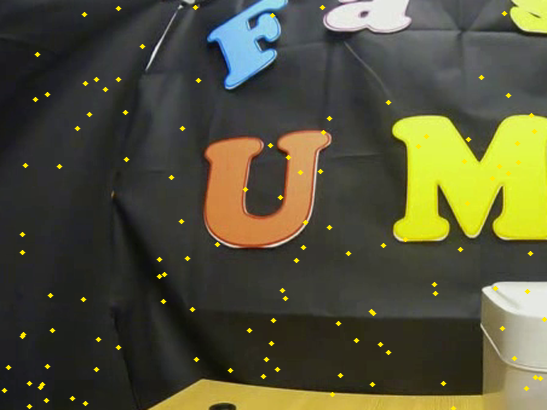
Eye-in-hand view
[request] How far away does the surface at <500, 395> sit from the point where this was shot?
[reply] 21.2 cm
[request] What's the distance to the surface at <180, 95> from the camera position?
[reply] 96.6 cm
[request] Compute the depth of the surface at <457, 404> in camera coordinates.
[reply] 50.2 cm
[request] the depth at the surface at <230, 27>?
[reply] 99.5 cm
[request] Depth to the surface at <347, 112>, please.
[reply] 82.0 cm
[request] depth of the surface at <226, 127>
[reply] 90.4 cm
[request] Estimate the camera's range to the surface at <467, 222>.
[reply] 66.8 cm
